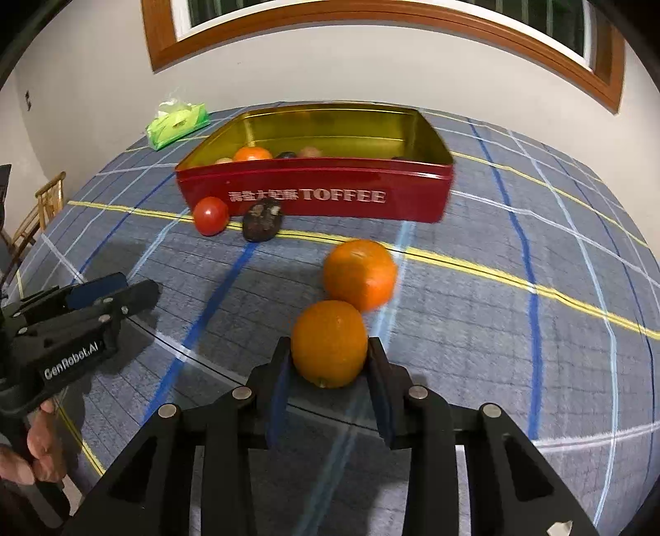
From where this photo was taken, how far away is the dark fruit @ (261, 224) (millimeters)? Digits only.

171

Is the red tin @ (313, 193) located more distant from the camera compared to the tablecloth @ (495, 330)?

Yes

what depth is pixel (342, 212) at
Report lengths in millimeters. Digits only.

194

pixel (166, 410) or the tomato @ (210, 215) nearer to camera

pixel (166, 410)

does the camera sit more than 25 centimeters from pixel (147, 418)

No

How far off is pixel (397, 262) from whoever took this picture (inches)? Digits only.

6.5

